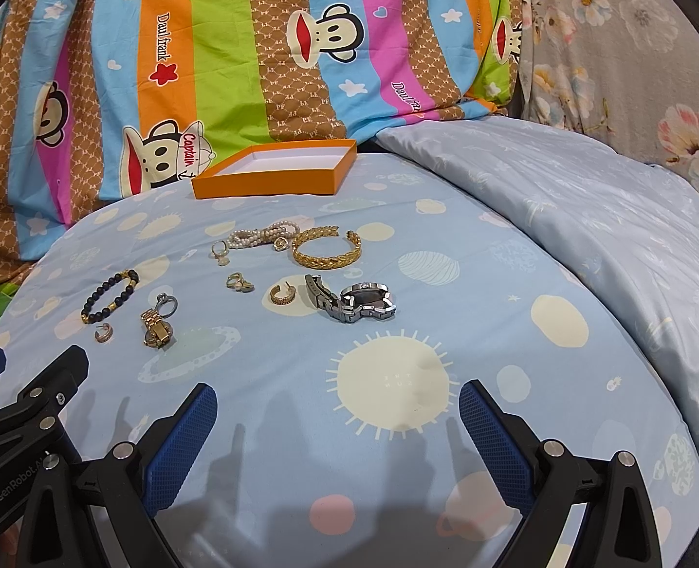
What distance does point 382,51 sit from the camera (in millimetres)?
609

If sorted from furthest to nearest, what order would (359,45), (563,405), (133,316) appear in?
1. (359,45)
2. (133,316)
3. (563,405)

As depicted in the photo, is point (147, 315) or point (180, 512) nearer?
point (180, 512)

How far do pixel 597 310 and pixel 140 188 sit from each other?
739 mm

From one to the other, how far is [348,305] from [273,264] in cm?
8.9

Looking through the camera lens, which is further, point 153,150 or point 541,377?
point 153,150

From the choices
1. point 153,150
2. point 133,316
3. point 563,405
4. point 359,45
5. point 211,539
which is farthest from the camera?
point 359,45

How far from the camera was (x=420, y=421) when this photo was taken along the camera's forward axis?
0.135 m

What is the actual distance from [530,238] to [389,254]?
164mm

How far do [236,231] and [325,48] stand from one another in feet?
1.973

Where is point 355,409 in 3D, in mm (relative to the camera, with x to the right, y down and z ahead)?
(3, 63, 142)

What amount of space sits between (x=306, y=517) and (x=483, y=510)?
79 mm

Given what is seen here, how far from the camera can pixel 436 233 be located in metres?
0.277

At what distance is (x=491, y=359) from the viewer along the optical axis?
162 mm

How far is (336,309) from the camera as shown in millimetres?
187

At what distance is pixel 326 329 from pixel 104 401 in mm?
158

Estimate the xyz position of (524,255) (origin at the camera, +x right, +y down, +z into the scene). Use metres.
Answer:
(0.166, -0.029, 0.251)

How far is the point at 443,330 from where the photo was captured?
18.1 cm

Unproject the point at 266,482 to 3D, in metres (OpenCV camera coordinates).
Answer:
(-0.037, 0.089, 0.111)

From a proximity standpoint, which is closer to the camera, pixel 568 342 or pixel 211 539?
pixel 211 539

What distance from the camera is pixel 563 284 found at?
8.49 inches

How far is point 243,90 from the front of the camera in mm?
520

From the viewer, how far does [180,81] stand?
0.476 meters
